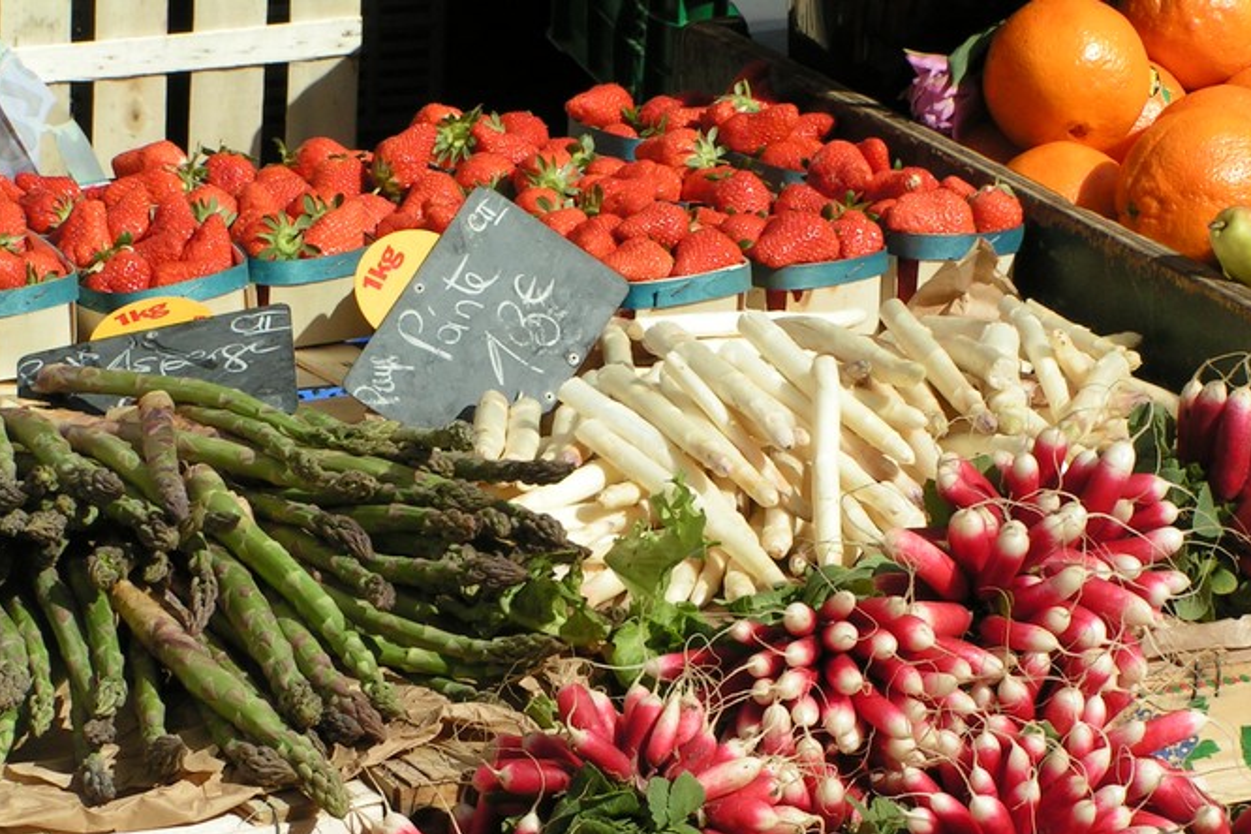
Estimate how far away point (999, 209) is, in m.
4.54
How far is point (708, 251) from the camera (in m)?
4.15
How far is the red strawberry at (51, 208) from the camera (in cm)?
421.9
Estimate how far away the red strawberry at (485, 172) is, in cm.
462.1
